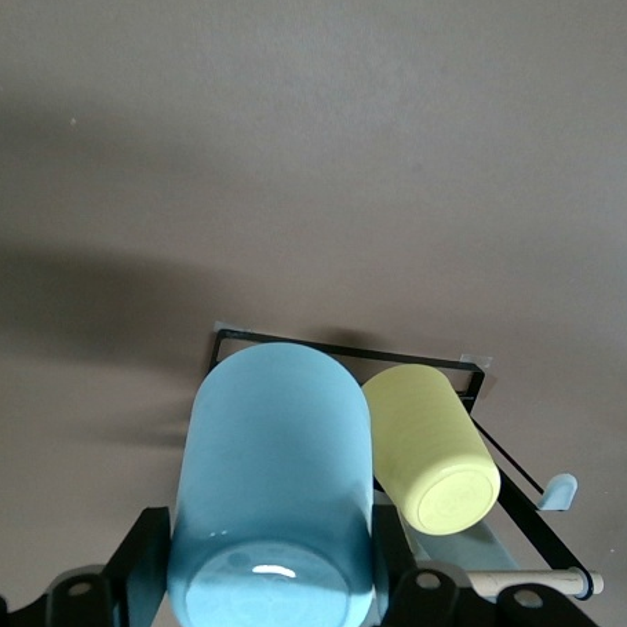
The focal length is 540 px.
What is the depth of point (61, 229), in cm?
33.8
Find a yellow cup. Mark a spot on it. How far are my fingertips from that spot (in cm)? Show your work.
Where the fingertips would meet: pixel (271, 530), depth ≈ 16.4 cm
Yellow cup: pixel (432, 454), depth ≈ 29.0 cm
Forward = object depth − fingertip depth = 29.0 − 16.4 = 12.6 cm
Right of the fingertips ≈ 7.9 cm
Down from the fingertips ≈ 0.6 cm
Distance = √(forward² + right² + down²) = √(12.6² + 7.9² + 0.6²) = 14.9 cm
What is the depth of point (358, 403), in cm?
19.8
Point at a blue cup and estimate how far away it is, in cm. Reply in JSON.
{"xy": [273, 503], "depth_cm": 13.6}
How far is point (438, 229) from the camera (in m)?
0.405
